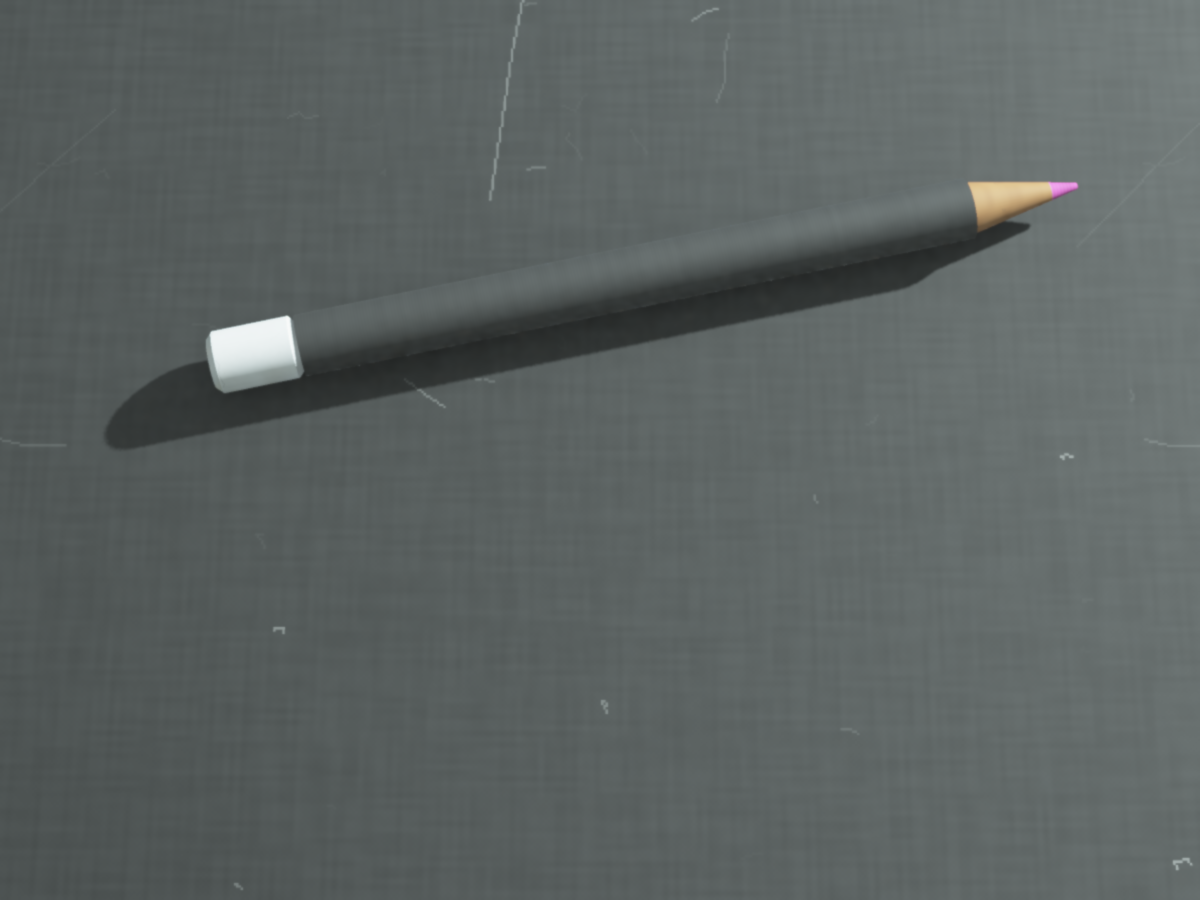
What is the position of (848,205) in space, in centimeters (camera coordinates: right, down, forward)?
(3.8, -3.8, 34.3)

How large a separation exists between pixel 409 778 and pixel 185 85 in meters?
0.118

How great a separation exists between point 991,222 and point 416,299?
0.090 metres

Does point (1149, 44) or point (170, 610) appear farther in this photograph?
point (1149, 44)

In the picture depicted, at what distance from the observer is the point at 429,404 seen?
34.3 centimetres

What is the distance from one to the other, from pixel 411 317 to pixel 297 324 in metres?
0.017

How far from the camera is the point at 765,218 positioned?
35.2 centimetres

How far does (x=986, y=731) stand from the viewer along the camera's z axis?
0.329m

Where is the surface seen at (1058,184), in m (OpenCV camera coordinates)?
(0.071, -0.041, 0.347)

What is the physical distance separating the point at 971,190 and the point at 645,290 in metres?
0.053

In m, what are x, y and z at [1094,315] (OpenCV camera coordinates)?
(0.077, -0.021, 0.347)

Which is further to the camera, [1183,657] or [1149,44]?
[1149,44]

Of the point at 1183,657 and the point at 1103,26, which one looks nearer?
the point at 1183,657

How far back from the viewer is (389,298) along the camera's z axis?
339 mm

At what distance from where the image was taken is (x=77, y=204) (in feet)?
1.158

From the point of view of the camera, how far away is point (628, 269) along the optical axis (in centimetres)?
33.9

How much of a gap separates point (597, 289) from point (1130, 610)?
0.307ft

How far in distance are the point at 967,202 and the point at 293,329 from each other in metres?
0.105

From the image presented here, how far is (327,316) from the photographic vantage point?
338 mm

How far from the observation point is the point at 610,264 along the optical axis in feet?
1.114

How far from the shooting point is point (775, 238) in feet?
1.117
